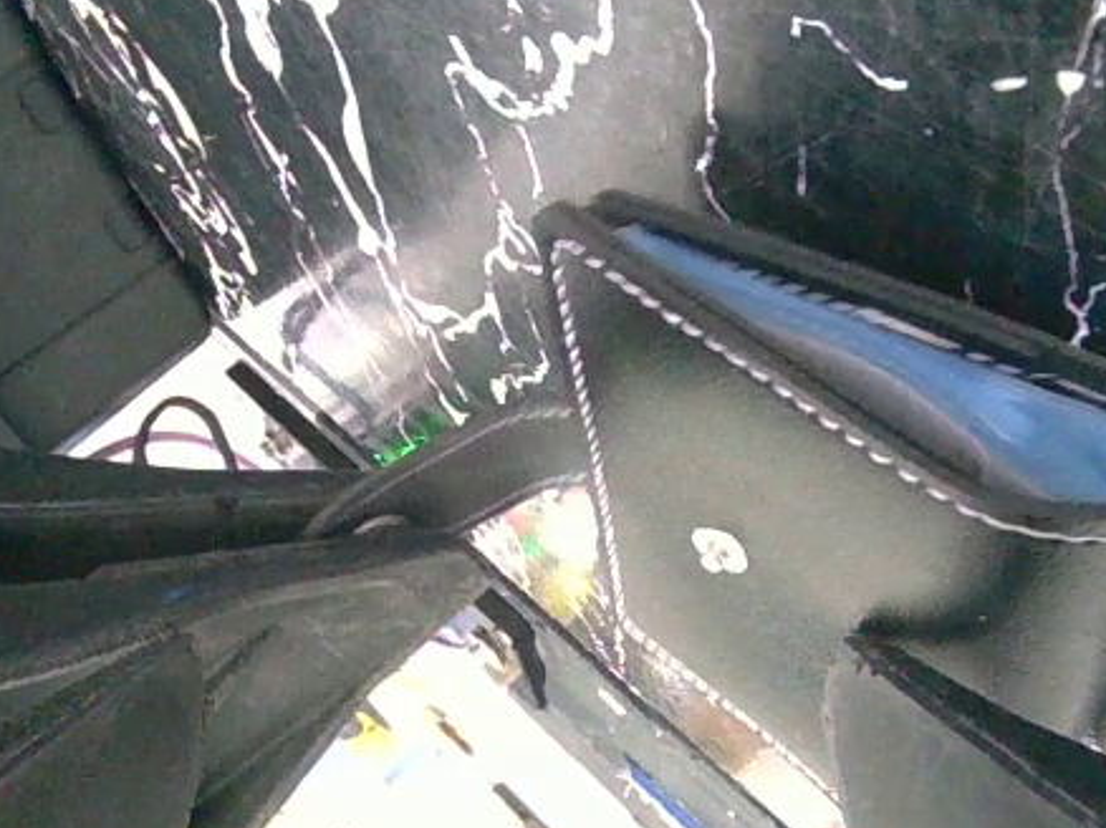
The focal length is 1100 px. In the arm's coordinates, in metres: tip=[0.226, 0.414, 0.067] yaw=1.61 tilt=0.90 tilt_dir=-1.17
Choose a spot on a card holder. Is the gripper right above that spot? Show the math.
Card holder: at (877, 468)
Where the gripper would land: (663, 520)
Offset right in the picture: about 0.020 m
Offset up in the picture: about 0.044 m
Picture right, in the arm's axes = (cos(yaw), sin(yaw)) = (cos(1.61), sin(1.61)) = (-0.039, 0.999)
Picture up, in the arm's axes = (-sin(yaw), cos(yaw)) = (-0.999, -0.039)
Move = offset right * picture right + offset up * picture up = 0.020 * (-0.039, 0.999) + 0.044 * (-0.999, -0.039) = (-0.045, 0.018) m
New position = tip + move = (0.226, 0.414) + (-0.045, 0.018) = (0.181, 0.432) m
Distance to move = sqrt((-0.045)^2 + 0.018^2) = 0.048 m
Lined up (within 0.02 m)? 0.048 >= 0.02, so no
